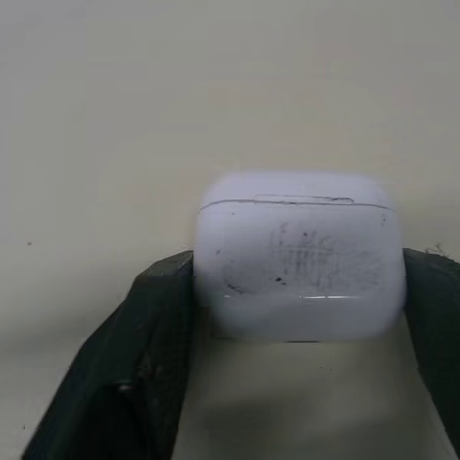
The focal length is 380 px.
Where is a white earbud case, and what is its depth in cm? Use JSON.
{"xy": [297, 253], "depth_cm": 8.6}
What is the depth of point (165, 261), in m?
0.091
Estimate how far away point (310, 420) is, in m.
0.091
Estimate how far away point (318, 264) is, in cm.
8.6
